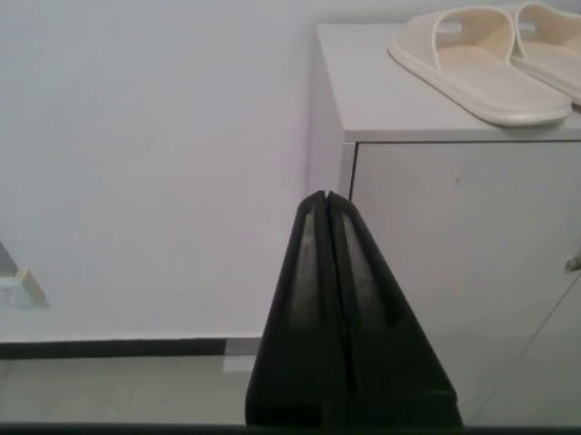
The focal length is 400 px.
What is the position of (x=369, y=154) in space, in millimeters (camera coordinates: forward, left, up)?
(254, -50, 41)

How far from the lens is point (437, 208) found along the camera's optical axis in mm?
289

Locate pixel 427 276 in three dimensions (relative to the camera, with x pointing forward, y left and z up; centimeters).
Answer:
(34.1, -11.9, -5.1)

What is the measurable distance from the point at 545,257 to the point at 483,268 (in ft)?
0.176

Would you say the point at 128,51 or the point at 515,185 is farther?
the point at 128,51

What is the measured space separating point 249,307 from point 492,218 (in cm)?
55.1

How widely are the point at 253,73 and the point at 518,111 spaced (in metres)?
0.322

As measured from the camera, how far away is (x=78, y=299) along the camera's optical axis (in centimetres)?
73.2

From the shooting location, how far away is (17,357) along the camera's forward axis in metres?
0.828

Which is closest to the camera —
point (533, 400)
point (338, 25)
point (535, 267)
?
point (535, 267)

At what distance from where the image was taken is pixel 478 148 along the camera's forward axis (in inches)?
10.18

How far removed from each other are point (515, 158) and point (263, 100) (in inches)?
12.51

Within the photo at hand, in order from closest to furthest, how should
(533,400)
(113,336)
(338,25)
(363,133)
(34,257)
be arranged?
(363,133)
(338,25)
(533,400)
(34,257)
(113,336)

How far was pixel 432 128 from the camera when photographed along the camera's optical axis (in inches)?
9.73

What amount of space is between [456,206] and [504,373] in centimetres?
31.3

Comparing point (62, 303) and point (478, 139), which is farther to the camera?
point (62, 303)

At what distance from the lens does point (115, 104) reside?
0.498m

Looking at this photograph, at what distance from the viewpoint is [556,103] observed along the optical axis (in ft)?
0.812

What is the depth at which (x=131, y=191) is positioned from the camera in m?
0.580

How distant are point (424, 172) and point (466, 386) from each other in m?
0.367

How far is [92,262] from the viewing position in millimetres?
670

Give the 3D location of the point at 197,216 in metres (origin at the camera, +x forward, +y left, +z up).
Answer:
(0.614, 0.144, 0.001)
